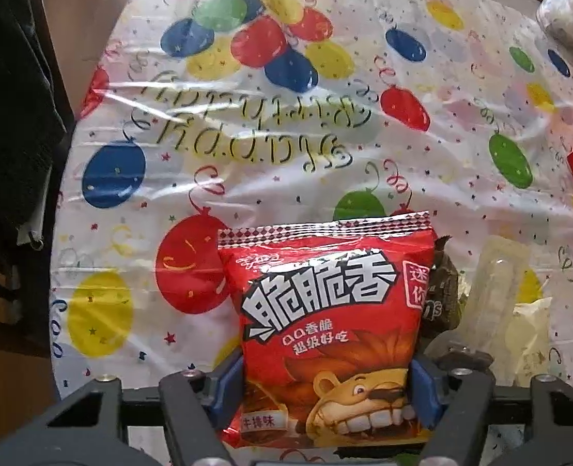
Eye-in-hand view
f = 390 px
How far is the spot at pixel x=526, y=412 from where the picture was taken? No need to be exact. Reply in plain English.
The distance between the lens and the spot at pixel x=526, y=412 is 0.08m.
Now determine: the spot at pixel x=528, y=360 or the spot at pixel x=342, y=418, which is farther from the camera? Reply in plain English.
Of the pair the spot at pixel x=528, y=360 and the spot at pixel x=342, y=418, the one farther out is the spot at pixel x=528, y=360.
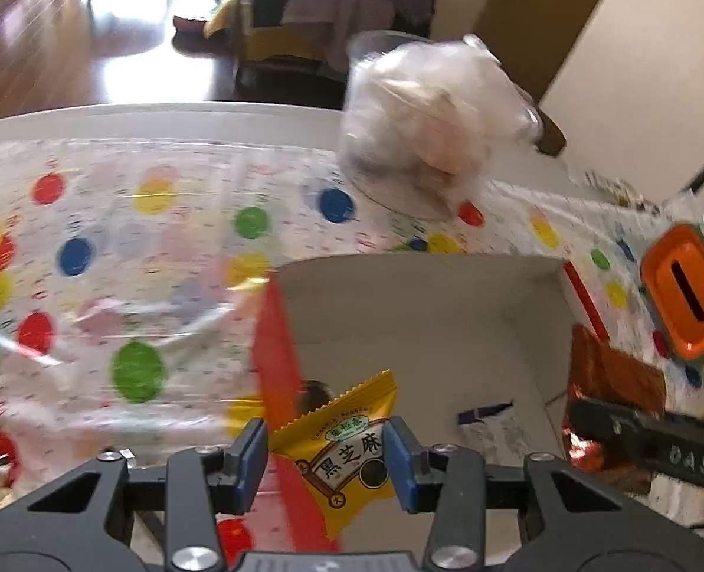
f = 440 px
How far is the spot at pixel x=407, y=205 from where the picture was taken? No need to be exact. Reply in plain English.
The distance between the lens and the spot at pixel x=407, y=205 is 0.52m.
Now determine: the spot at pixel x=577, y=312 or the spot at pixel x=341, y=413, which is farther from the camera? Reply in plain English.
Of the pair the spot at pixel x=577, y=312 and the spot at pixel x=341, y=413, the one farther out is the spot at pixel x=577, y=312.
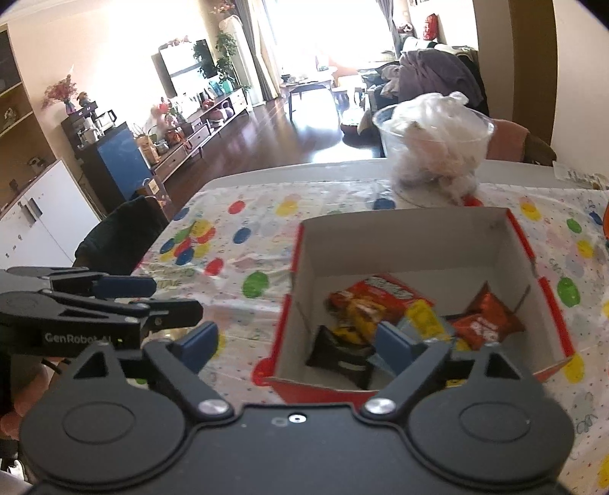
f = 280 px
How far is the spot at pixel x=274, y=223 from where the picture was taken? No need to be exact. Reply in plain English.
The distance between the lens and the spot at pixel x=274, y=223 is 0.56m.
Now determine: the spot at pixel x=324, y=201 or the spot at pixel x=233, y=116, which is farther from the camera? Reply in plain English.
Of the pair the spot at pixel x=324, y=201 and the spot at pixel x=233, y=116, the one farther out is the spot at pixel x=233, y=116.
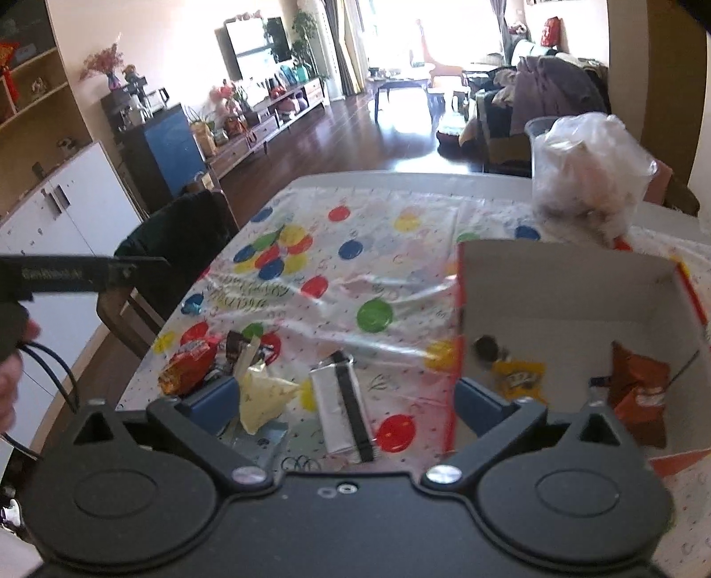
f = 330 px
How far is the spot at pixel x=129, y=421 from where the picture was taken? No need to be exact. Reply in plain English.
The distance between the lens and the spot at pixel x=129, y=421 is 0.07m.
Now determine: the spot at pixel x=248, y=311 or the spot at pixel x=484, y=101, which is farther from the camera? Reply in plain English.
Of the pair the spot at pixel x=248, y=311 and the spot at pixel x=484, y=101, the one farther out is the spot at pixel x=484, y=101.
